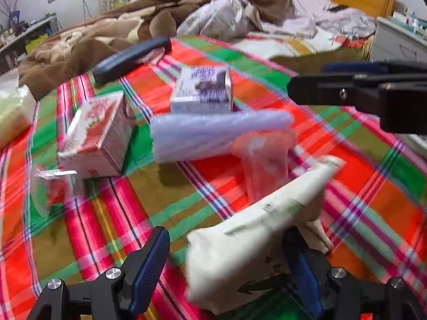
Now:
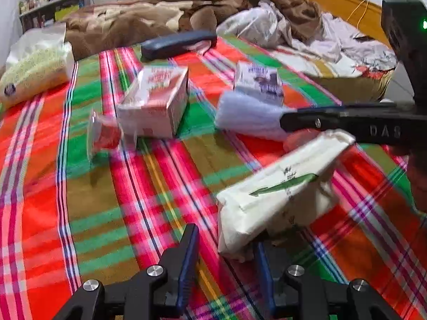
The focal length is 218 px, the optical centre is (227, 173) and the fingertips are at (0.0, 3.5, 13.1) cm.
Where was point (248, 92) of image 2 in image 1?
[187, 106]
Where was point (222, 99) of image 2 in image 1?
[153, 127]
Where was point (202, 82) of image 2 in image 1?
[151, 98]
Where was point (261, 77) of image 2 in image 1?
[206, 81]
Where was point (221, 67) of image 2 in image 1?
[174, 75]
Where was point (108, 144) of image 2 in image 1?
[57, 198]
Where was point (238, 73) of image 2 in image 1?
[177, 85]
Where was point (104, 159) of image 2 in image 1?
[58, 211]
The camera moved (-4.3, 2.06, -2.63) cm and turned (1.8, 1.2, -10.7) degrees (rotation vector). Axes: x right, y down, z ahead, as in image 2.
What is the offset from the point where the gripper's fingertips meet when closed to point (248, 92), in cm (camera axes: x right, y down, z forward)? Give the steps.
Match in image 1: (187, 106)
Lens distortion: small
With the camera's turn undone = (187, 106) rotated by (-1.8, -1.2, 10.7) degrees = (195, 107)
Parallax in x = 195 − 248 = -53 px
Pixels from centre = 195 − 227 = -32 px
Depth = (focal length × move right − pixels from centre × move ahead) / parallax = (218 × (-4.3) − (-32) × (-2.63)) / (-53) = (-937.4 − 84.16) / (-53) = -1021.56 / (-53) = 19.3 cm
Right of the camera ≈ 1.9 cm
Down from the camera ≈ -7.5 cm
Offset = (right, down, depth) − fingertips = (1.9, -7.5, 19.3) − (0.0, 3.5, 13.1) = (1.9, -11.0, 6.2) cm
Would closing now pinch that exact spot? no
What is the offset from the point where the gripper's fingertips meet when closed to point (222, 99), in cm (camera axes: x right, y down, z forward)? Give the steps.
Match in image 1: (153, 127)
Lens distortion: small
With the camera's turn undone = (153, 127) rotated by (-1.8, -1.2, 10.7) degrees = (158, 120)
Parallax in x = 158 − 222 = -64 px
Pixels from centre = 158 − 227 = -69 px
Depth = (focal length × move right − pixels from centre × move ahead) / parallax = (218 × (-4.3) − (-69) × (-2.63)) / (-64) = (-937.4 − 181.47) / (-64) = -1118.87 / (-64) = 17.5 cm
Right of the camera ≈ -0.5 cm
Down from the camera ≈ -6.1 cm
Offset = (right, down, depth) − fingertips = (-0.5, -6.1, 17.5) − (0.0, 3.5, 13.1) = (-0.5, -9.6, 4.4) cm
Would closing now pinch that exact spot? no
